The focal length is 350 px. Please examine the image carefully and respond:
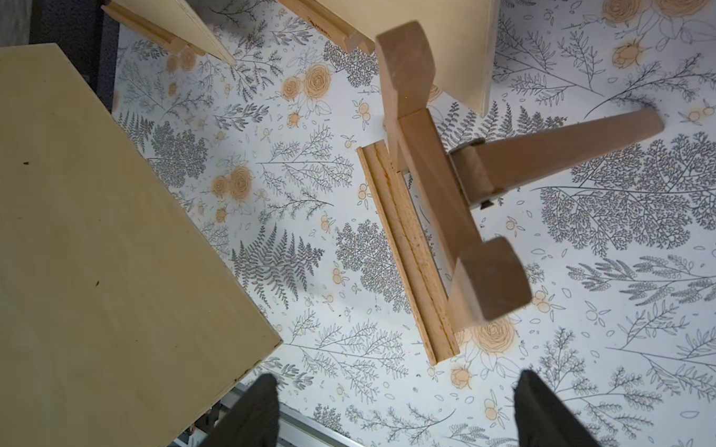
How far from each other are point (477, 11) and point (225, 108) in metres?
0.411

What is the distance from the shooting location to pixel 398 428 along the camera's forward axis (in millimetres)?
382

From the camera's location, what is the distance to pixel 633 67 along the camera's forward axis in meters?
0.257

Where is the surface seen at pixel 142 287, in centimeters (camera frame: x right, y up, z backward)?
(-18.9, -5.1, -34.2)

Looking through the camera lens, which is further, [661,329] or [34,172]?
[34,172]

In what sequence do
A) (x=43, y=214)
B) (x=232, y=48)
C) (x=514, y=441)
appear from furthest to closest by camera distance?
(x=232, y=48), (x=43, y=214), (x=514, y=441)

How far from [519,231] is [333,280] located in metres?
0.212

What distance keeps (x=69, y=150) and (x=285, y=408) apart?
0.358 m

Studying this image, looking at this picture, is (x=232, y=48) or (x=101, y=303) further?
(x=232, y=48)

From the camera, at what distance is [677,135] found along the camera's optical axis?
0.245 metres

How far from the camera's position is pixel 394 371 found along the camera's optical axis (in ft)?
1.256

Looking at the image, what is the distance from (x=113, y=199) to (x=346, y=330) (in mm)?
269

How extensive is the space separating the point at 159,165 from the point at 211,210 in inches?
5.71

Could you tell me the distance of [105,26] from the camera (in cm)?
69.8

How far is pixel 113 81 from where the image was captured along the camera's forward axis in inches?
27.46

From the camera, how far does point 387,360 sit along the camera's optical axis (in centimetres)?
38.7

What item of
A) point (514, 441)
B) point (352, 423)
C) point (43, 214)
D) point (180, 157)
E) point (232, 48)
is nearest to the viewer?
point (514, 441)

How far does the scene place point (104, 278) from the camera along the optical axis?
0.337 meters

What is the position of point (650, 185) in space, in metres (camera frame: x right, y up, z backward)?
(0.231, 0.028, -0.256)

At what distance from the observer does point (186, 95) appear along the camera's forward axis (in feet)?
1.832

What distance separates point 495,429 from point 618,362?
0.122 metres

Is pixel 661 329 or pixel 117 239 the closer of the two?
pixel 661 329

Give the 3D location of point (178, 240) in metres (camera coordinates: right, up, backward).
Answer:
(-0.176, -0.014, -0.374)
